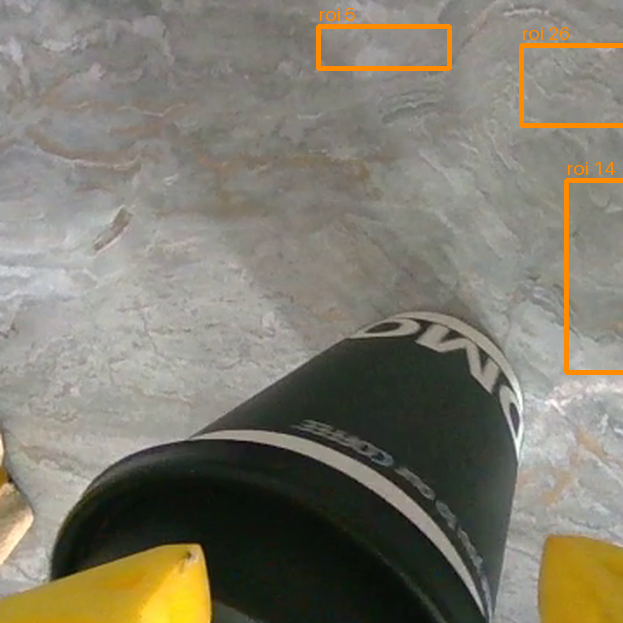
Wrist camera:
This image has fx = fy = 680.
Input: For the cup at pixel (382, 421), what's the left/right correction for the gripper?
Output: right by 0.002 m
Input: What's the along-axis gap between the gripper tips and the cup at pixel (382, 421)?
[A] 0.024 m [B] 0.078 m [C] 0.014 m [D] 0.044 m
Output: D
